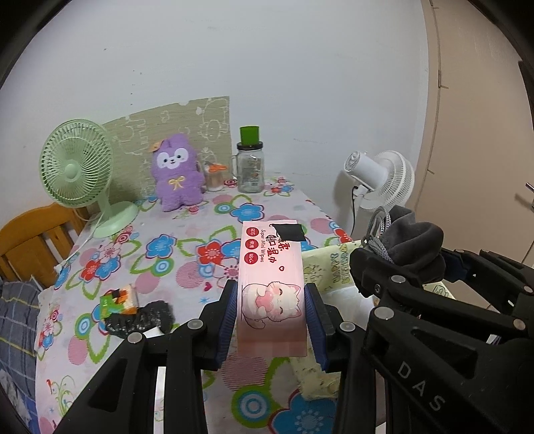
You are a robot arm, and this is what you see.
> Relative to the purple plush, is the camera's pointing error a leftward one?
no
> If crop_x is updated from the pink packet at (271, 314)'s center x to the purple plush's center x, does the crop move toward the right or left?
left
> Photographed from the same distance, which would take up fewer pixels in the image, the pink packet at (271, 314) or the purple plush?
the pink packet
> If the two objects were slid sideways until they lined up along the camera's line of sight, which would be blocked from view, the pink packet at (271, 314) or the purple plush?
the purple plush
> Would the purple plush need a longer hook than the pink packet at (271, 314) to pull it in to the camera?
yes
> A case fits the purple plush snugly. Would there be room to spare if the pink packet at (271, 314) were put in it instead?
yes
